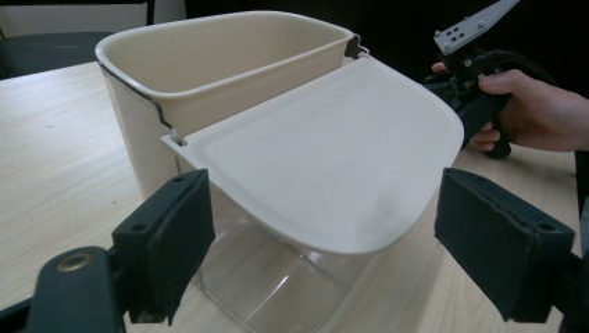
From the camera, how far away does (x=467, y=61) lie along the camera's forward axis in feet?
0.931

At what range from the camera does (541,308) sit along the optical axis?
0.218 feet

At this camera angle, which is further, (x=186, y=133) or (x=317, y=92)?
(x=317, y=92)

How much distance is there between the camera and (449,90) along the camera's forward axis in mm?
341

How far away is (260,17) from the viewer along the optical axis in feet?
0.723

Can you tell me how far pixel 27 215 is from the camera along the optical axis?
222mm

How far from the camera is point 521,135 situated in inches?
13.33

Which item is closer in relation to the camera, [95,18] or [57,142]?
[57,142]

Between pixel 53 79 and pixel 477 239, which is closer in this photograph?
pixel 477 239

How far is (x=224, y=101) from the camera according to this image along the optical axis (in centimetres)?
13.4

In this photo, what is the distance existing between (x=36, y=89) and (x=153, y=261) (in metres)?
0.413

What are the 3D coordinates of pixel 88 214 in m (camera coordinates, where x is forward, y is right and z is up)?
(0.230, -0.159, -0.037)

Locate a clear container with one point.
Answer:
(278,292)

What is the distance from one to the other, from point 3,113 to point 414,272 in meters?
0.425

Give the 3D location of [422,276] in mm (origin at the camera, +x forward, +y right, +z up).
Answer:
(226, 97, -83)

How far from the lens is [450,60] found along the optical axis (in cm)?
29.3

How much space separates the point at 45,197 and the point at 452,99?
396 millimetres

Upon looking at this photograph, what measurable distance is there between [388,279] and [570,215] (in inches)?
8.96
